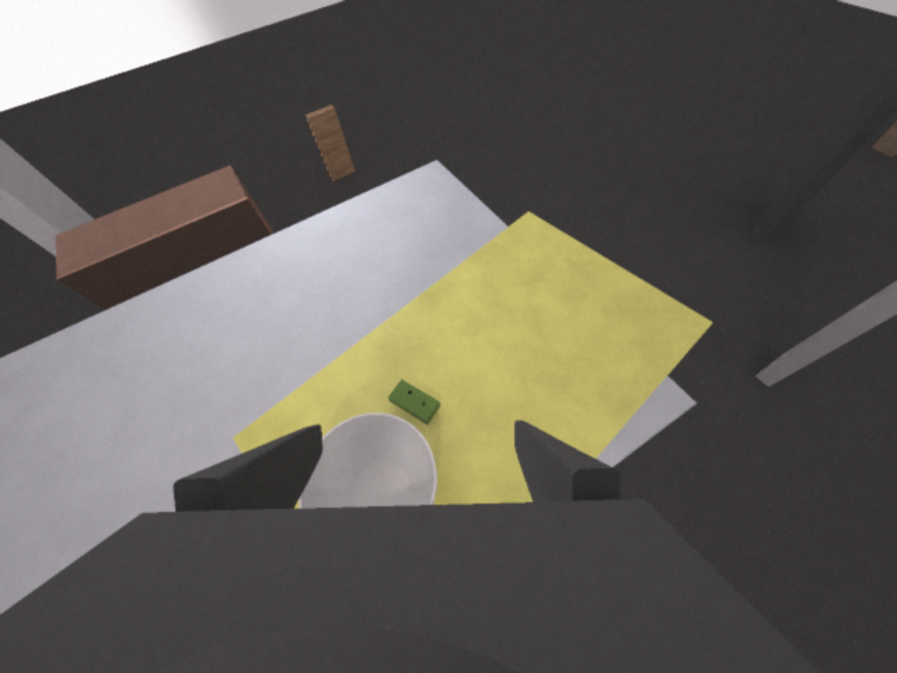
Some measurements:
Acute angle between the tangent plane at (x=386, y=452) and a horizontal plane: 38°
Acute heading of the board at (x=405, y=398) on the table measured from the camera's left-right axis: 33°
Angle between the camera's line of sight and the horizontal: 59°
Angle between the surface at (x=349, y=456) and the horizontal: 48°
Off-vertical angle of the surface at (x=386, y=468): 89°
